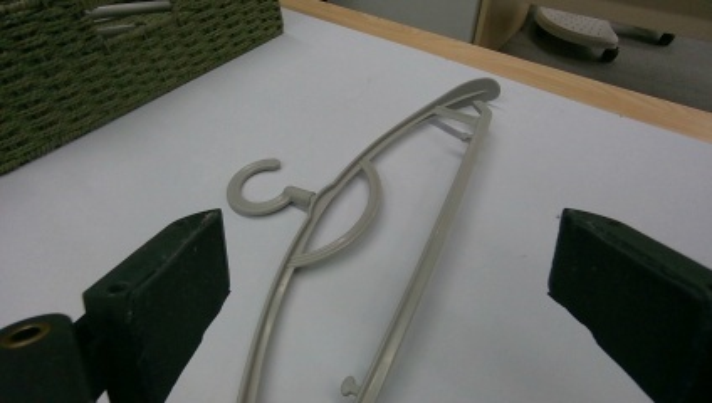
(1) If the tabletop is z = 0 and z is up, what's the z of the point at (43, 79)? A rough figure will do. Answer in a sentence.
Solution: Its height is 6 cm.
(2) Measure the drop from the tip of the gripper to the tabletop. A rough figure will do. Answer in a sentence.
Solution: The drop is 14 cm.
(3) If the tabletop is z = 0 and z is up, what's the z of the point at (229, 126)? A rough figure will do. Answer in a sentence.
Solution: Its height is 0 cm.
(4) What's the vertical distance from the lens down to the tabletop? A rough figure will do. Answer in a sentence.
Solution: It's 23 cm up.
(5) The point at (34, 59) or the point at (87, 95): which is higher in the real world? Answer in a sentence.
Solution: The point at (34, 59) is higher.
